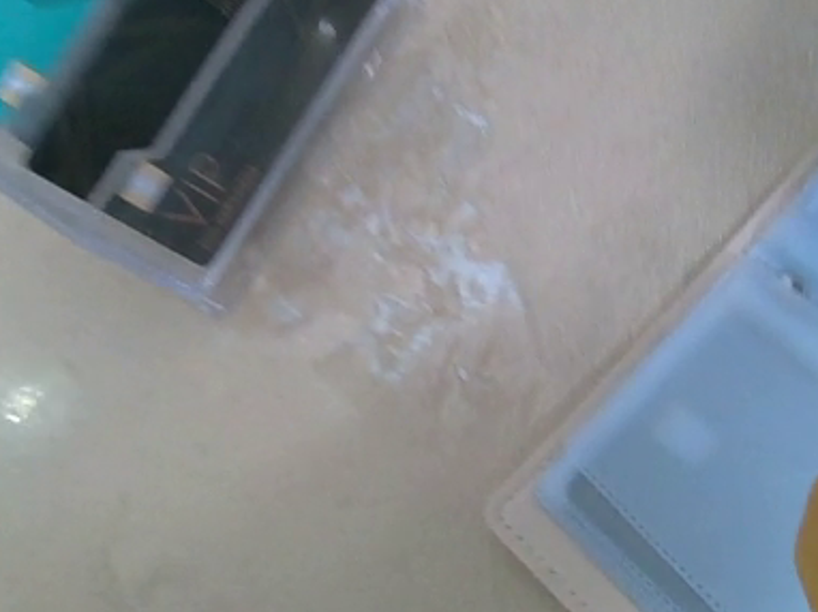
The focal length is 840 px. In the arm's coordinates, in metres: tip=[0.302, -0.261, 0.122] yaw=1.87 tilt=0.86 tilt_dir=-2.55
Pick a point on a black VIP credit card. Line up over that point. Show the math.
Black VIP credit card: pixel (187, 197)
Going straight down, the gripper lands at: (522, 520)
Offset right in the image ≈ -0.078 m
Offset up in the image ≈ 0.077 m
Image right, in the arm's axes = (cos(yaw), sin(yaw)) = (cos(1.87), sin(1.87)) = (-0.295, 0.956)
Image up, in the arm's axes = (-sin(yaw), cos(yaw)) = (-0.956, -0.295)
Move = offset right · image right + offset up · image up = -0.078 · (-0.295, 0.956) + 0.077 · (-0.956, -0.295) = (-0.051, -0.097) m
Target = tip + move = (0.302, -0.261) + (-0.051, -0.097) = (0.251, -0.358) m
Length of the move = √((-0.051)² + (-0.097)²) = 0.110 m
Lined up already (within 0.02 m)? 0.110 ≥ 0.02, so no
